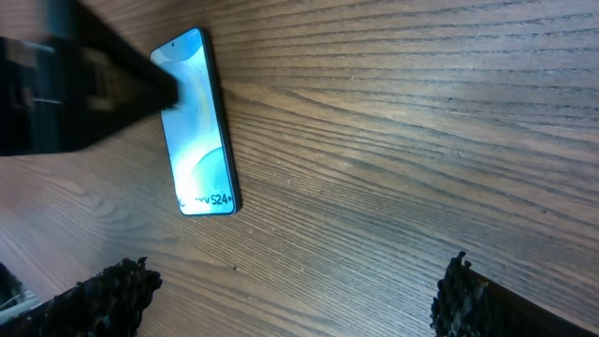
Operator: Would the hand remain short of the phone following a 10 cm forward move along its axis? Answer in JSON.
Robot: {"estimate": true}
